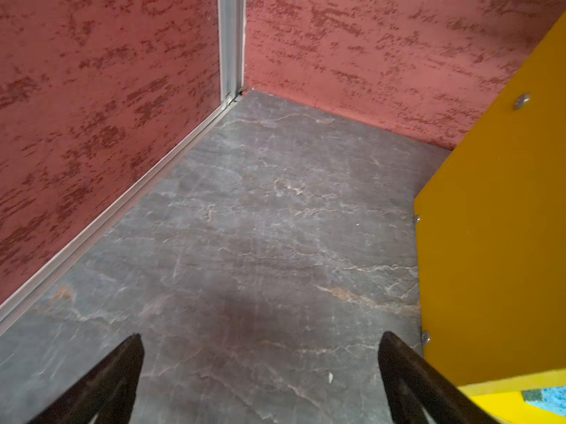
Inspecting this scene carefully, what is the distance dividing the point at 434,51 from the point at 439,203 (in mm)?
232

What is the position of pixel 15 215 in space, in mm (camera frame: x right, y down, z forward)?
(-247, 3, 197)

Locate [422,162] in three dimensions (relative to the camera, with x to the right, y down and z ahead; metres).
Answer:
(0.207, -0.070, 0.380)

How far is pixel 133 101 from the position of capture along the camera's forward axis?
11.04 inches

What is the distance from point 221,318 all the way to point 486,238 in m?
0.20

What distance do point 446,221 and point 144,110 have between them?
368 mm

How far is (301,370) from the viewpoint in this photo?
0.18m

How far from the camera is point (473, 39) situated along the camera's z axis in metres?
0.34

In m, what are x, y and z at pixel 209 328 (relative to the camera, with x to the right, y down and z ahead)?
(-0.060, 0.088, 0.190)

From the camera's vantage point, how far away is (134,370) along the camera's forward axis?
0.275 ft

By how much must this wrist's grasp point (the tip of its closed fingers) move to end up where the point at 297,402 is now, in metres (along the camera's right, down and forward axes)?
(0.019, 0.076, 0.078)

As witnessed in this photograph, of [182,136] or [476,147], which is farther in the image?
[182,136]

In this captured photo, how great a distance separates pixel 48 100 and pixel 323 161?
1.006ft

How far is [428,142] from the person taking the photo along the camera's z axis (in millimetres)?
447

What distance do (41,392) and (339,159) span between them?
0.37 m

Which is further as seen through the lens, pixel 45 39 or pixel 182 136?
pixel 182 136

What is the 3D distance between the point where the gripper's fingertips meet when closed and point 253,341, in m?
0.11

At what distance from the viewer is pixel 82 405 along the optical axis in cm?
6.0

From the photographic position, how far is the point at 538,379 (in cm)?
12.7

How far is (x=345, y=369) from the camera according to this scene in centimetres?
19.1

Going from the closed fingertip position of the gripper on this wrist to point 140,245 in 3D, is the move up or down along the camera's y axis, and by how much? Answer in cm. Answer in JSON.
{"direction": "up", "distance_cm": 2.0}

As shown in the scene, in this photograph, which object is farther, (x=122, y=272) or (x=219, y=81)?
(x=219, y=81)

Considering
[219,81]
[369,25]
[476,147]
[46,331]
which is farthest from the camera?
[219,81]

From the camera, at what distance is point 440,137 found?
43.5 centimetres

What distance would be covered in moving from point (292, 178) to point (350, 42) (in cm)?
23.5

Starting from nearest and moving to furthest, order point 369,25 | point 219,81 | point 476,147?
point 476,147, point 369,25, point 219,81

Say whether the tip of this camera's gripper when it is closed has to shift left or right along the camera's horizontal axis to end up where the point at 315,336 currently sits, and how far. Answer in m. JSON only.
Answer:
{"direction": "right", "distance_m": 0.035}
